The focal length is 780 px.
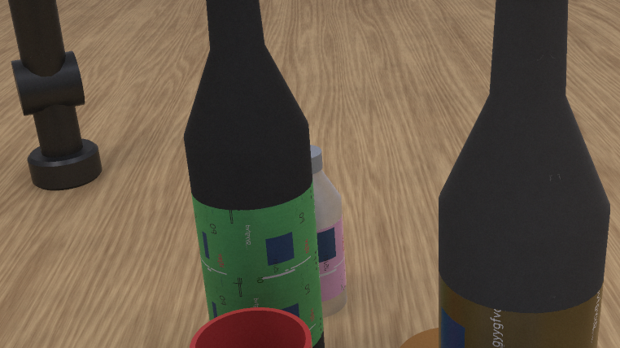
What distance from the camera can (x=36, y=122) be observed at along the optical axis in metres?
0.861

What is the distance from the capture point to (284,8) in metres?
1.688

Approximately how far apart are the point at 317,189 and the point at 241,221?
13.1 centimetres

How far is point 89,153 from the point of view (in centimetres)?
87.8

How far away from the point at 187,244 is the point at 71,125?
0.233 metres

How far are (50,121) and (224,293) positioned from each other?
1.495 ft

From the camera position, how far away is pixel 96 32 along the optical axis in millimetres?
1604

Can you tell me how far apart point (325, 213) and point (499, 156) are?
0.845ft

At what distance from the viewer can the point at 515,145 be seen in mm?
328

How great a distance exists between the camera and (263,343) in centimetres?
45.3

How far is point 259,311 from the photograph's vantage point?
0.445 meters

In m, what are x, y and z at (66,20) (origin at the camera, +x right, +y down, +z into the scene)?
(-0.542, -0.341, 1.732)

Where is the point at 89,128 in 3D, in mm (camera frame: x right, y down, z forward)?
(-299, -61, 1056)

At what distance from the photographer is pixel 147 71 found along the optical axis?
4.260ft

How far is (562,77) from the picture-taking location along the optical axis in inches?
12.87

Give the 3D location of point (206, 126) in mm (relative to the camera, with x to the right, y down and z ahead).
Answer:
(-59, -27, 445)

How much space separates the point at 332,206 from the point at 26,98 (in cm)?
41.5

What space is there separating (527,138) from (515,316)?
0.260 feet
